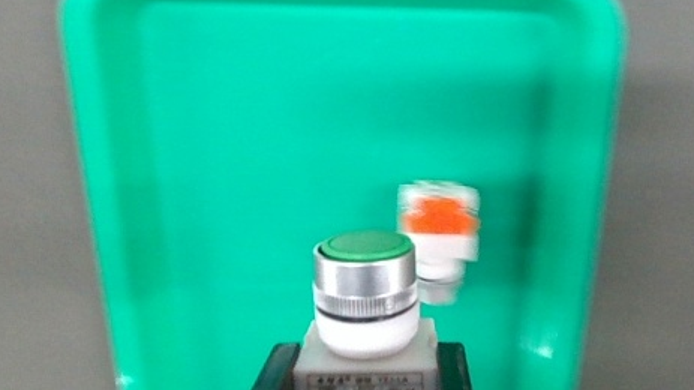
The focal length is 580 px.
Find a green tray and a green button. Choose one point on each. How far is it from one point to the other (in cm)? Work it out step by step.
Green tray: pixel (260, 93), depth ≈ 30.8 cm
Green button: pixel (360, 246), depth ≈ 15.8 cm
Gap across the image ≈ 9.1 cm
Depth gap = 30.8 − 15.8 = 15.0 cm
Total distance = √(gap across the image² + depth gap²) = √(9.1² + 15.0²) = 17.5 cm
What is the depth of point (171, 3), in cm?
29.2
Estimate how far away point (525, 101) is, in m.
0.31
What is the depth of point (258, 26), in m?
0.30
